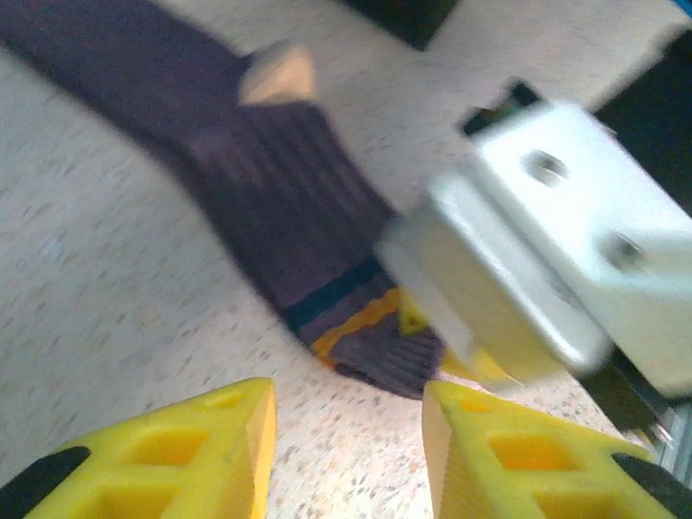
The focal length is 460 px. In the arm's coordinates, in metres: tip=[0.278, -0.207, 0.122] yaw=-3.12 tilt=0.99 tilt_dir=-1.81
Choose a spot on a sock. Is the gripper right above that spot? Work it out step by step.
Sock: at (297, 215)
Going straight down, the gripper lands at: (254, 436)
Gap right in the picture: about 0.012 m
Gap up in the picture: about 0.103 m
Picture right, in the arm's axes = (cos(yaw), sin(yaw)) = (cos(-3.12), sin(-3.12)) = (-1.000, -0.022)
Picture up, in the arm's axes = (-sin(yaw), cos(yaw)) = (0.022, -1.000)
Move = gap right * picture right + gap up * picture up = 0.012 * (-1.000, -0.022) + 0.103 * (0.022, -1.000) = (-0.010, -0.103) m
Goal = tip + move = (0.278, -0.207) + (-0.010, -0.103) = (0.268, -0.310) m
Length of the move = sqrt((-0.010)^2 + (-0.103)^2) = 0.103 m
Lined up (within 0.02 m)? 0.103 >= 0.02, so no
